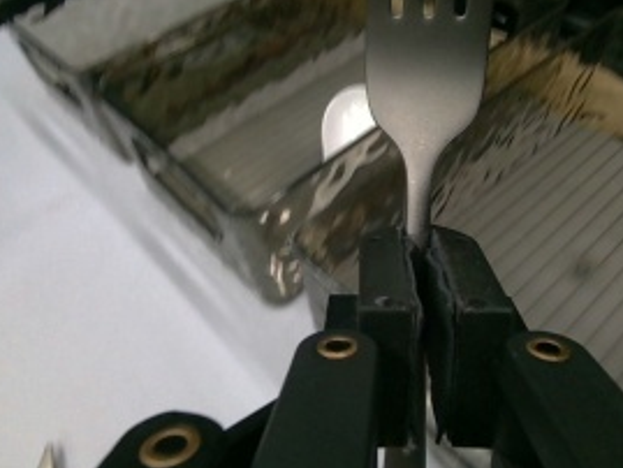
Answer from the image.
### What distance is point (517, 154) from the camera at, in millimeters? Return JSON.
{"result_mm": 303}

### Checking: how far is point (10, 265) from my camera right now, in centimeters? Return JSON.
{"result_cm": 32.8}

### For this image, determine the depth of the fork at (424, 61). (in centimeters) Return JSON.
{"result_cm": 7.7}

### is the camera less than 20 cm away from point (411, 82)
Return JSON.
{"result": true}

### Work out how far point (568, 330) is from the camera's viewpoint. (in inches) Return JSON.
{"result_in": 9.4}

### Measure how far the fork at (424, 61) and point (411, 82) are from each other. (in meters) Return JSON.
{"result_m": 0.004}

